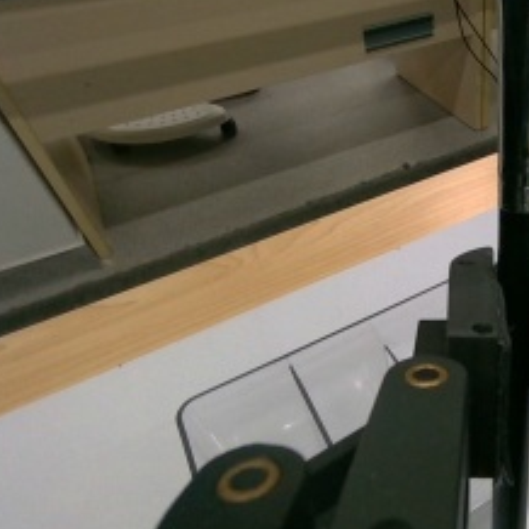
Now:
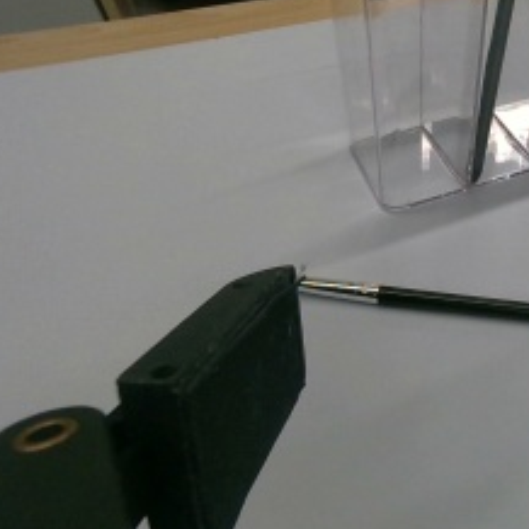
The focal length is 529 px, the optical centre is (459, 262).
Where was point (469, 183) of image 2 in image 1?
out of view
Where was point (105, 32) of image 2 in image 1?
[10, 350]
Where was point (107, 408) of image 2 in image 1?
out of view
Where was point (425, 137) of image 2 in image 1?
out of view
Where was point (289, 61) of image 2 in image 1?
[197, 388]
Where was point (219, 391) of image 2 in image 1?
on the gripper
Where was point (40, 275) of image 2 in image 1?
out of view
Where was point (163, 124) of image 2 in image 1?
[54, 517]
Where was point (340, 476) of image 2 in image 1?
out of view
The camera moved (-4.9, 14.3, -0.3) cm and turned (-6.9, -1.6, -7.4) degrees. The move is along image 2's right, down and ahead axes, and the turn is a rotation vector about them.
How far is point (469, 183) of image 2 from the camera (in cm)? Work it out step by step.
In image 1: out of view, so can't triangulate
Estimated depth ≈ 25.7 cm
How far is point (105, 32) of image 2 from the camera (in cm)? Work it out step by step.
In image 1: (10, 350)
Lens distortion: too large to triangulate
Estimated depth ≈ 37.9 cm
